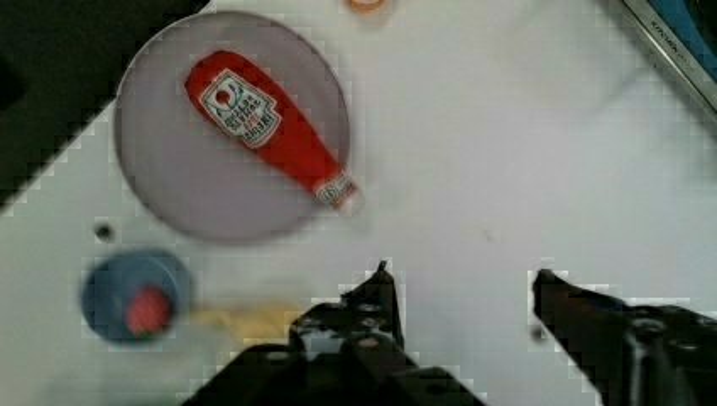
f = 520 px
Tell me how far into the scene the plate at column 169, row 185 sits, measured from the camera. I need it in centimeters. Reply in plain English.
In camera coordinates, the plate at column 169, row 185 has a depth of 56.2 centimeters.
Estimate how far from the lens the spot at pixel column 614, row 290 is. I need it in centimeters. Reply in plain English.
Along the camera's viewing axis, the spot at pixel column 614, row 290 is 58.6 centimeters out.
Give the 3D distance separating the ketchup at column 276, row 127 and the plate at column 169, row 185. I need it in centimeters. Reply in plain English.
In the real scene, the ketchup at column 276, row 127 and the plate at column 169, row 185 are separated by 13.6 centimeters, point to point.
